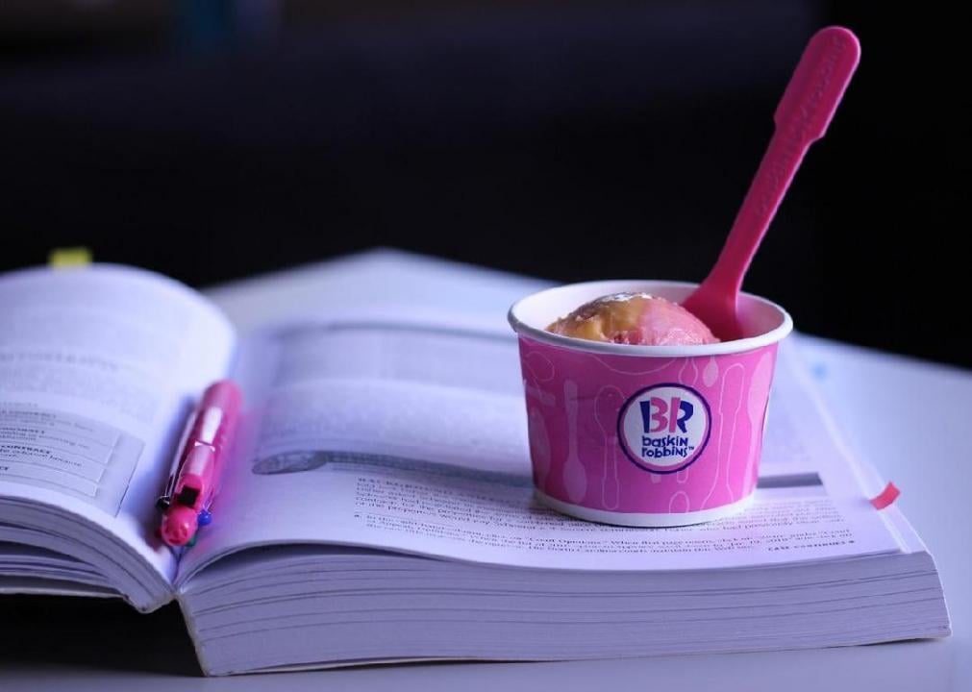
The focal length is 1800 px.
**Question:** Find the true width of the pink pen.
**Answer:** 14 mm

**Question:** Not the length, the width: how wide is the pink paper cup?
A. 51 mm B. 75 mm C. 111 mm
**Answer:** B

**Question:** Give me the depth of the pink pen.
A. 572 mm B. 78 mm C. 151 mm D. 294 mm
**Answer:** A

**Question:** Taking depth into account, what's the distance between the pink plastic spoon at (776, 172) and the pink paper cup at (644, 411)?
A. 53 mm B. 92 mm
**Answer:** B

